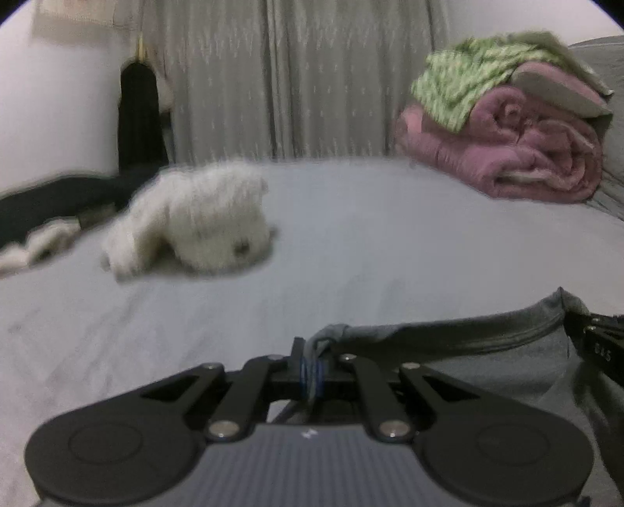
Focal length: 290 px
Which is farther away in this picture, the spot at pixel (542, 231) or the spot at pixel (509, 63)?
spot at pixel (509, 63)
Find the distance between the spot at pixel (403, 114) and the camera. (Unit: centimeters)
158.3
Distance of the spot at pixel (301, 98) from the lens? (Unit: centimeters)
175.6
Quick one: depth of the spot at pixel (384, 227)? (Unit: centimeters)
40.3
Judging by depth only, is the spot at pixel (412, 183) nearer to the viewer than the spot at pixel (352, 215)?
Nope
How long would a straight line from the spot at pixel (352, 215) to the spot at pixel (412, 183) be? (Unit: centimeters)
31.2
